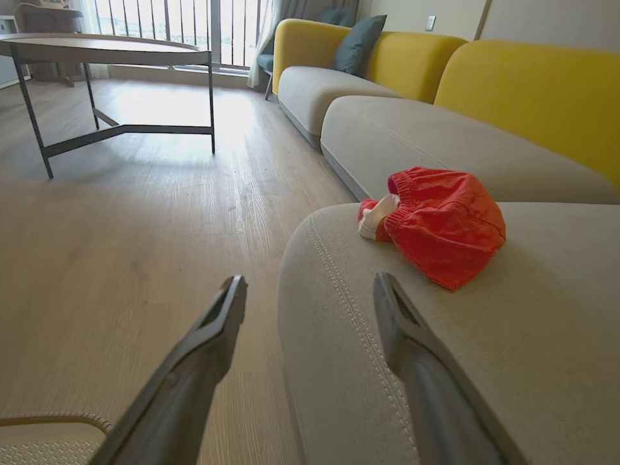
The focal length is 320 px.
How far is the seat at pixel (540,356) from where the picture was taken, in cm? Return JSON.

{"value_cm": 25.0}

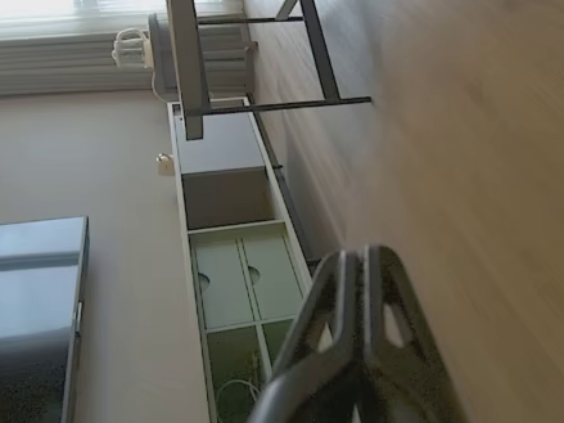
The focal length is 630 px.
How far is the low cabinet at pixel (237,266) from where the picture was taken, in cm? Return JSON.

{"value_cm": 194.7}

